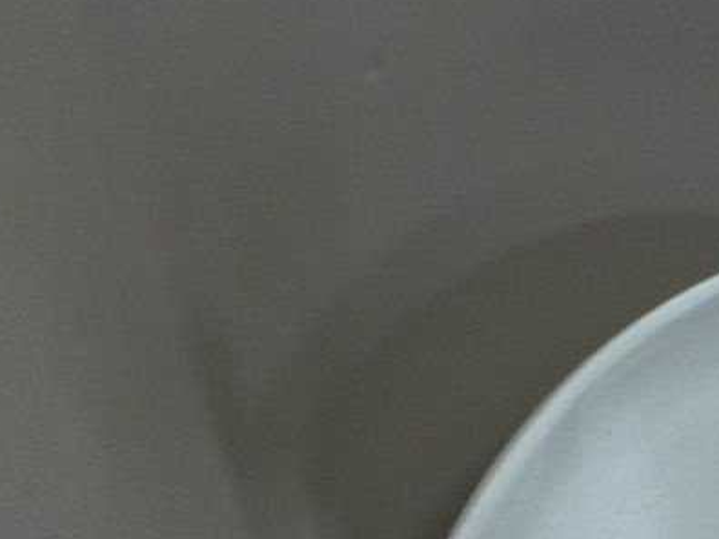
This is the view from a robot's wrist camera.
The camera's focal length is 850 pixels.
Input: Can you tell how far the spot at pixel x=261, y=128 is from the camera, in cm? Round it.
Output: 16 centimetres
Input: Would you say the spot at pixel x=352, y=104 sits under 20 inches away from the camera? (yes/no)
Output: yes
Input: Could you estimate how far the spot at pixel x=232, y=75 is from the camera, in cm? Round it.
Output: 16 centimetres
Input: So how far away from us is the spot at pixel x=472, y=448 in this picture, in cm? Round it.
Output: 18 centimetres
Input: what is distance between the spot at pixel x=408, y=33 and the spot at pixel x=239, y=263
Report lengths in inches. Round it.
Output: 2 inches
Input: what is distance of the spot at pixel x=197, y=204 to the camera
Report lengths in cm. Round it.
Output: 16 centimetres
